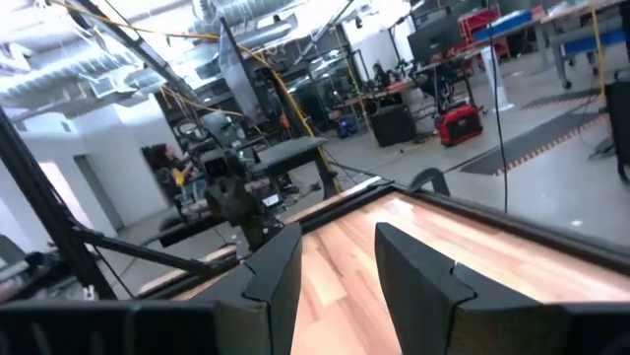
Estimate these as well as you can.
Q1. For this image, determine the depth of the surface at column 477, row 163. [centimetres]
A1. approx. 293.9 cm

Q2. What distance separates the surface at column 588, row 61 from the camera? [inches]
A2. approx. 180.7 in

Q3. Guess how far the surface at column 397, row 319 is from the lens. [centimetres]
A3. approx. 8.8 cm

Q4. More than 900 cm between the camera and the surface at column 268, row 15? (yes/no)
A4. no

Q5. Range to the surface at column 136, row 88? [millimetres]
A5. approx. 4912 mm

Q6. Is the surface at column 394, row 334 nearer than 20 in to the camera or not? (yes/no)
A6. yes

